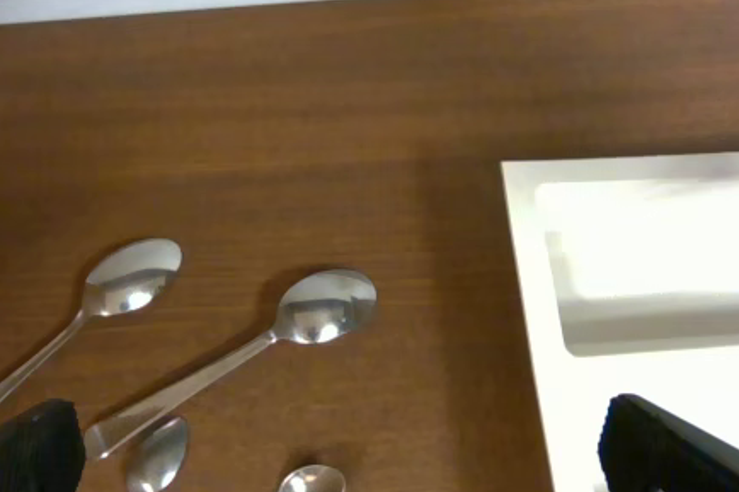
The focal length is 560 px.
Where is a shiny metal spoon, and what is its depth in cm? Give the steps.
Location: (160, 453)
Edge pixels: (128, 467), (163, 489)
Apparent size = √((163 - 128)² + (489 - 467)²) = 41 px
Actual size ≈ 2.3 cm
Distance = focal length · actual size / apparent size = 560 · 2.3 / 41 = 31.4 cm
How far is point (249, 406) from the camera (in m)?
0.317
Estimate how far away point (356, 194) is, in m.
0.371
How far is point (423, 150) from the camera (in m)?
0.384
